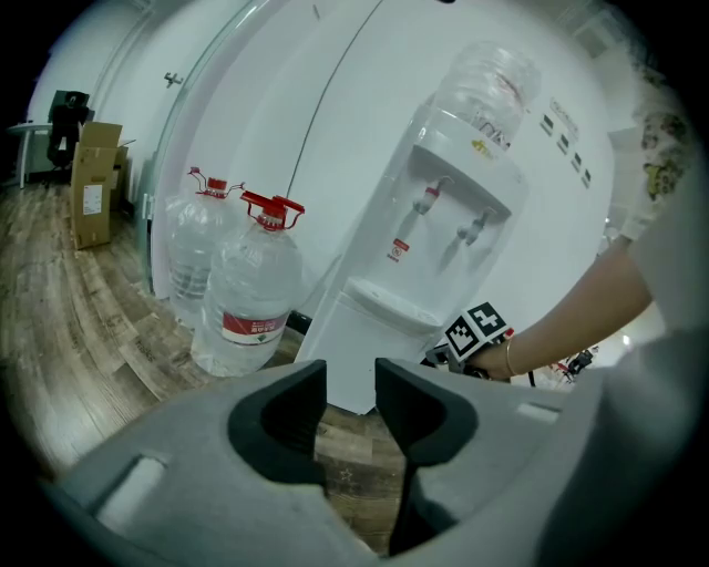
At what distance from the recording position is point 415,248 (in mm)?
339

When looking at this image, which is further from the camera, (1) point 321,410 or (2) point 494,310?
(2) point 494,310

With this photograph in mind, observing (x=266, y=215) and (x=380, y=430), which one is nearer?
(x=266, y=215)

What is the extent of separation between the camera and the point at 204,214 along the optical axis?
376 millimetres

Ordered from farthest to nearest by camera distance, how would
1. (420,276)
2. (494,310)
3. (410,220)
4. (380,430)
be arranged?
(380,430)
(420,276)
(410,220)
(494,310)

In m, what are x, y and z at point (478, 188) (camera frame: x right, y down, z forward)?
(0.242, -0.178, 0.259)

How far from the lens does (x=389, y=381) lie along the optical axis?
92 millimetres

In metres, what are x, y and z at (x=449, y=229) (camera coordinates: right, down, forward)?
(0.201, -0.106, 0.318)

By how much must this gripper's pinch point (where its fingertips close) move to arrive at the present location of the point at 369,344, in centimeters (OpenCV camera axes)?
(3.0, 10.6, 28.1)

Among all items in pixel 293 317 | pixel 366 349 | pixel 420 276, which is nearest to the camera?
pixel 420 276

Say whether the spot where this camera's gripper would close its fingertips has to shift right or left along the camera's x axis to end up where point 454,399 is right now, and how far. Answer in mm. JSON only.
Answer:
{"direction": "right", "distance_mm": 35}

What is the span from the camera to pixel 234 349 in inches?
15.92

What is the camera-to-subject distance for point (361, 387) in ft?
1.492

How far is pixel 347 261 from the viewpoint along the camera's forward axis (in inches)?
13.22

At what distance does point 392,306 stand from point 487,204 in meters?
0.290

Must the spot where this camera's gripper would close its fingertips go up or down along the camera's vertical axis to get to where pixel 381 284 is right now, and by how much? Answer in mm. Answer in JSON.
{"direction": "up", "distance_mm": 44}

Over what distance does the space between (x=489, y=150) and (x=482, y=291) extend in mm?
559

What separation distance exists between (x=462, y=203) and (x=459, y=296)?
20.2 cm

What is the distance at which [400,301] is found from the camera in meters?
0.360

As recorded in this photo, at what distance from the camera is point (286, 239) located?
0.406m

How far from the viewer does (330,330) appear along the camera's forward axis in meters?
0.388

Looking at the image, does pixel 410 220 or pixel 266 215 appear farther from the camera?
pixel 266 215

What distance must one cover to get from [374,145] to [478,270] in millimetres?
505

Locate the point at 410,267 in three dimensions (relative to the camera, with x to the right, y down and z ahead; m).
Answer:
(0.123, -0.027, 0.353)

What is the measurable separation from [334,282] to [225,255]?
0.253 meters

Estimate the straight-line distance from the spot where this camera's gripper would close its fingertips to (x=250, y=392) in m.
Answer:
0.074

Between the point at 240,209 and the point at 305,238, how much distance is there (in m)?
0.260
